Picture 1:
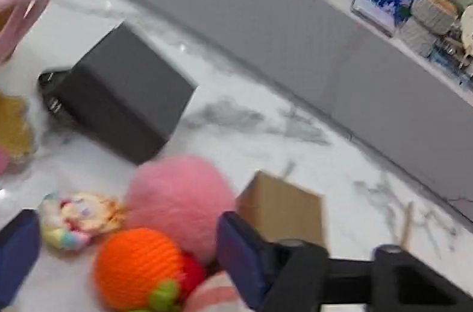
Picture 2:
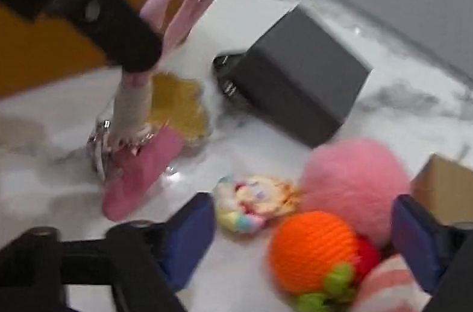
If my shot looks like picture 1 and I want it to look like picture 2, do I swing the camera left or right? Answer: left
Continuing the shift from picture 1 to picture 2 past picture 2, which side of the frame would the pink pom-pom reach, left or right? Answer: right
